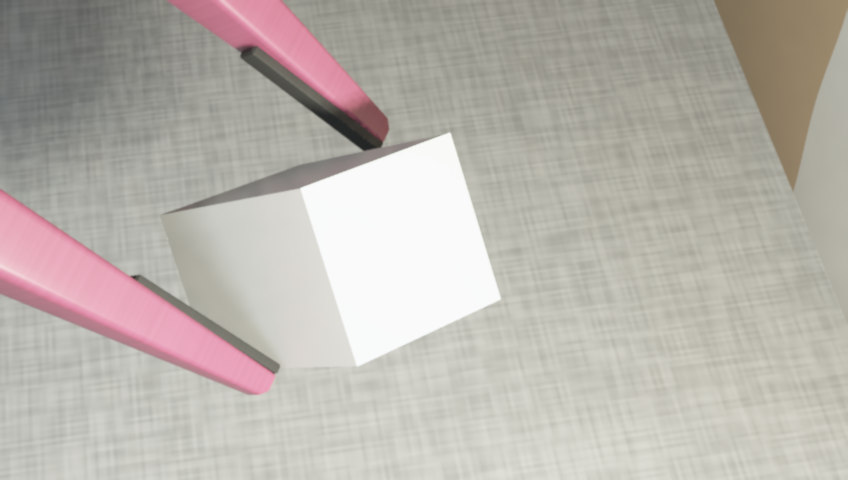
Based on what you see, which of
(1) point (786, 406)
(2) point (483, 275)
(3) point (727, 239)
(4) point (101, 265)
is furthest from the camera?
(3) point (727, 239)

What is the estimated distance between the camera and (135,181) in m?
0.648

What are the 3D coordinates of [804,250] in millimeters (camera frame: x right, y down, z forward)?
(151, 4, 630)

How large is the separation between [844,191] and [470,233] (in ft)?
0.989

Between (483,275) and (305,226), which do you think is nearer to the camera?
(305,226)

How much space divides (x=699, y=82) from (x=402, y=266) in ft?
1.291

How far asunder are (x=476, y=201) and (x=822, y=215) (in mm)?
136

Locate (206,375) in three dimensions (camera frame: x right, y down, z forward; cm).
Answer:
(-4.4, 2.8, 32.4)

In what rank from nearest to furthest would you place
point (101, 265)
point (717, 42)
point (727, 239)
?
point (101, 265) < point (727, 239) < point (717, 42)

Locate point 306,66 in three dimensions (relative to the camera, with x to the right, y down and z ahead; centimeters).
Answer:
(-2.5, -3.7, 33.8)

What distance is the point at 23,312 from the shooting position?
0.607m

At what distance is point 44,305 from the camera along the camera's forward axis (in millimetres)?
303

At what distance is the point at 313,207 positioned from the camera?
0.308 metres

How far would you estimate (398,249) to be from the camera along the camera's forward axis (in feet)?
1.049

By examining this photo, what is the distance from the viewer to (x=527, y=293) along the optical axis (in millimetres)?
615

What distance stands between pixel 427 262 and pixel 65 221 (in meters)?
0.343

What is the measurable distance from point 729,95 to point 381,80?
0.150 metres

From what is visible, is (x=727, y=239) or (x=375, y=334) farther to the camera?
(x=727, y=239)

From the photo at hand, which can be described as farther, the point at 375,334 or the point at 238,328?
the point at 238,328

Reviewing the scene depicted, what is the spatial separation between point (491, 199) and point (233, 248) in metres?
0.319

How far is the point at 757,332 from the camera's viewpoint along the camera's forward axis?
1.985ft

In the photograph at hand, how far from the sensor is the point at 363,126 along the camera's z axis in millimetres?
349

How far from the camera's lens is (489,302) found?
13.12 inches
